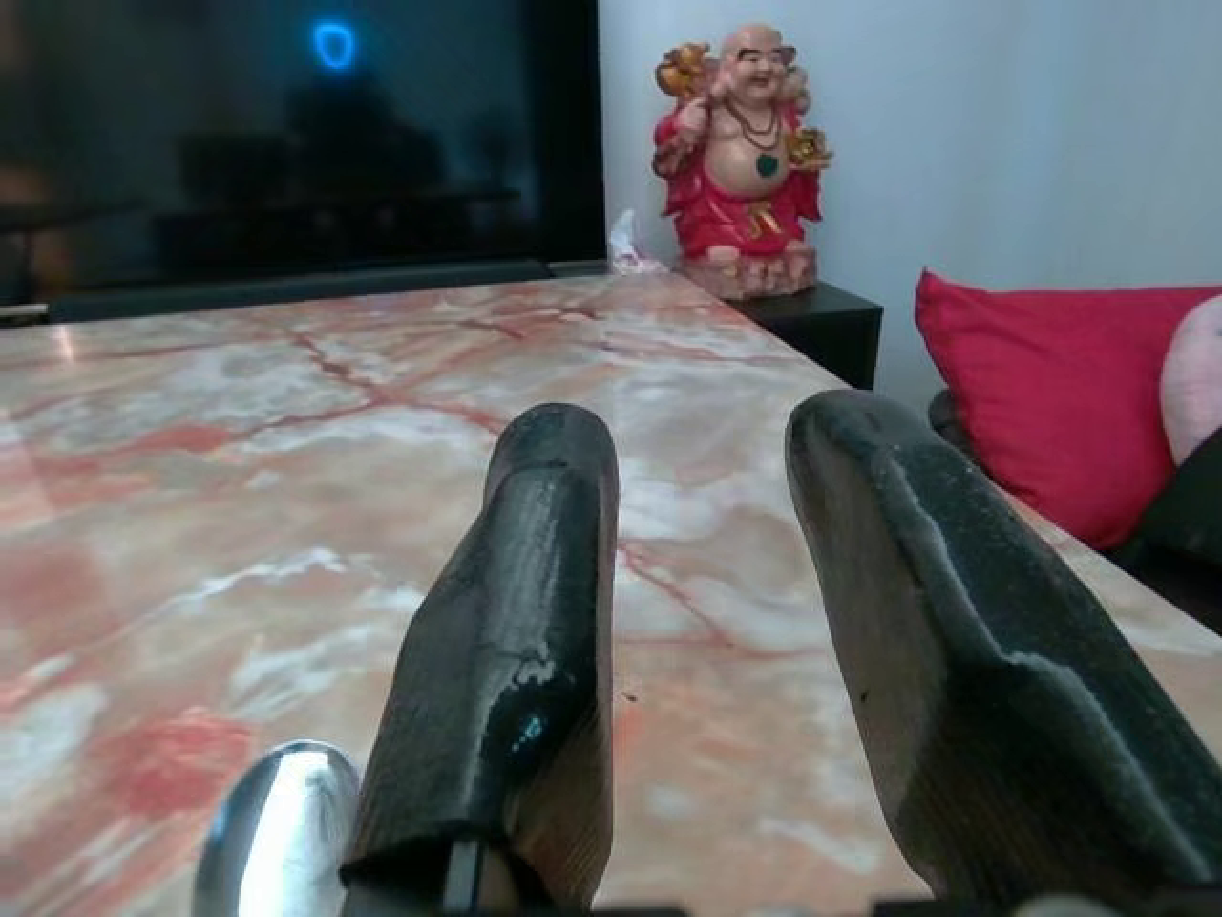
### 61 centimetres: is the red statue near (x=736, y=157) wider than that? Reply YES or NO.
NO

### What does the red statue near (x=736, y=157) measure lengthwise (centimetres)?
roughly 41.2 centimetres

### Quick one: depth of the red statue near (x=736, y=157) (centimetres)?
roughly 134.0 centimetres

